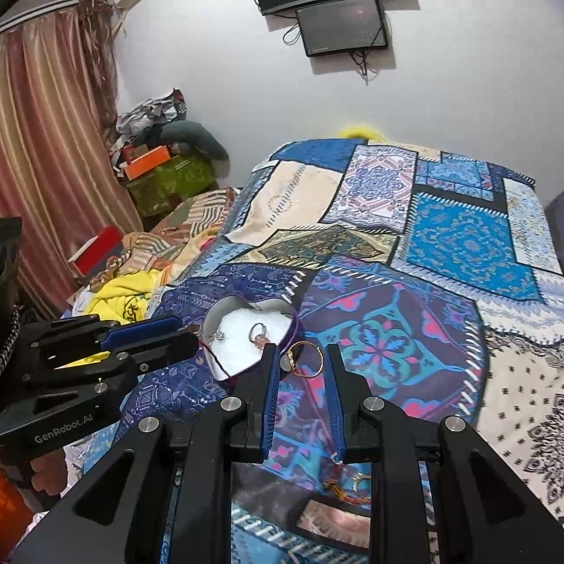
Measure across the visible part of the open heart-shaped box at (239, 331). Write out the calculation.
Actual size ~ 9.7 cm
Edge pixels: (203, 351), (290, 304)
Apparent size = sqrt((290 - 203)**2 + (351 - 304)**2) = 99 px
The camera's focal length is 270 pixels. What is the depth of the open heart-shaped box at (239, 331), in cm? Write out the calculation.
Depth = focal length * actual size / apparent size = 270 * 9.7 / 99 = 26.5 cm
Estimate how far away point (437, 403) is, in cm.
18.7
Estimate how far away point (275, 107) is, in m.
1.250
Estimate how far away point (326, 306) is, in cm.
27.2
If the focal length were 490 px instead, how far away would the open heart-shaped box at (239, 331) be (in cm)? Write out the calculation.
Depth = focal length * actual size / apparent size = 490 * 9.7 / 99 = 48.0 cm
